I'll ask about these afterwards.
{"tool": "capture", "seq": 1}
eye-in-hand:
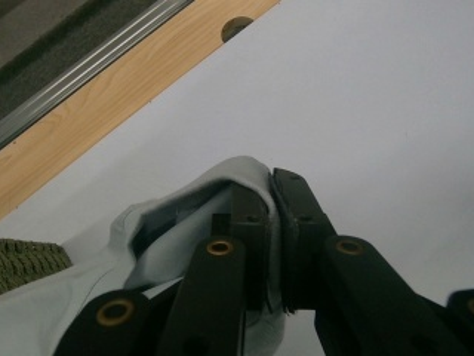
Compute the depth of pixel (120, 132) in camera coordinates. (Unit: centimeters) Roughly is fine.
37
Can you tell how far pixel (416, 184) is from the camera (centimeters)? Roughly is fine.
32
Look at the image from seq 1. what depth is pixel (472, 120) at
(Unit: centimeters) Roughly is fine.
32
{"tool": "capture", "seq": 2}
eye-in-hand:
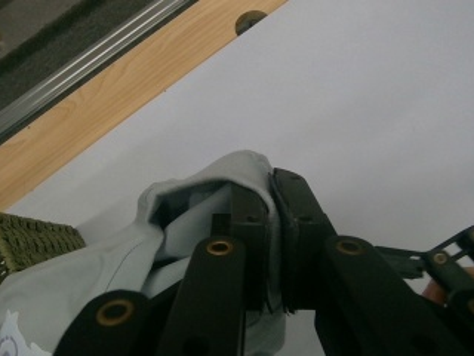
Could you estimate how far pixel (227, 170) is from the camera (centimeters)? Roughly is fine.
11
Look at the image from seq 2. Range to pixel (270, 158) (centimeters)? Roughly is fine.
35
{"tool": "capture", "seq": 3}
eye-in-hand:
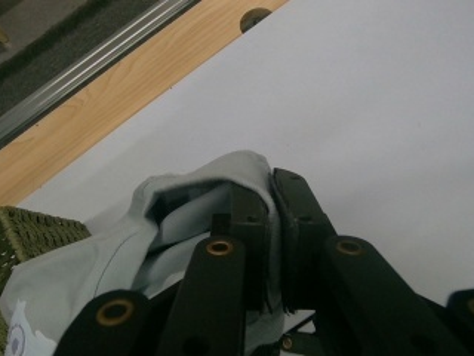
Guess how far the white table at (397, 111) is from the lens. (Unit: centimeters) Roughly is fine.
35
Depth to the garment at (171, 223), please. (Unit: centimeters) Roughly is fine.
14
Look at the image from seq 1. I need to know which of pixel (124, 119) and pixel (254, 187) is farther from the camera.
pixel (124, 119)
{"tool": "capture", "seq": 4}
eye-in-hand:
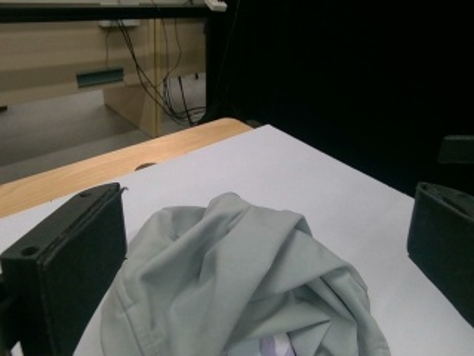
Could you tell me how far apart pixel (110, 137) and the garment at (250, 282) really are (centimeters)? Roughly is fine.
157
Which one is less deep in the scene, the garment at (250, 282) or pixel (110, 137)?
garment at (250, 282)
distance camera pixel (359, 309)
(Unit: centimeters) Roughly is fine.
24
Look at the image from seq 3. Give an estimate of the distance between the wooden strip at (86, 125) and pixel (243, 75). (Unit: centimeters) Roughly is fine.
22
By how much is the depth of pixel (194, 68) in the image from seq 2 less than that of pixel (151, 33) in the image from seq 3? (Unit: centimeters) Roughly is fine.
70
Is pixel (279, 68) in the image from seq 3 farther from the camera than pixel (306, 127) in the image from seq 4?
No
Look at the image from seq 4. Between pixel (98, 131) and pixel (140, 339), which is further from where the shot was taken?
pixel (98, 131)
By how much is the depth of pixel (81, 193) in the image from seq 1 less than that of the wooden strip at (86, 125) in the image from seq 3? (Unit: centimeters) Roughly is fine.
6
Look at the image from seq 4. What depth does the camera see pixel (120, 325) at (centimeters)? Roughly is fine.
18
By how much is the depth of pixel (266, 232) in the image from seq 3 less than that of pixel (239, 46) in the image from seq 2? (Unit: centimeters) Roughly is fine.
31
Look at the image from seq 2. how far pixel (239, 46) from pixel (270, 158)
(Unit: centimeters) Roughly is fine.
14
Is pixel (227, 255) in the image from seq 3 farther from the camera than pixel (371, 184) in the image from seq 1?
No
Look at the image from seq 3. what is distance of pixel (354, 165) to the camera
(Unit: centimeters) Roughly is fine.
34
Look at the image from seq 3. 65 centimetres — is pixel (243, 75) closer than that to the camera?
Yes
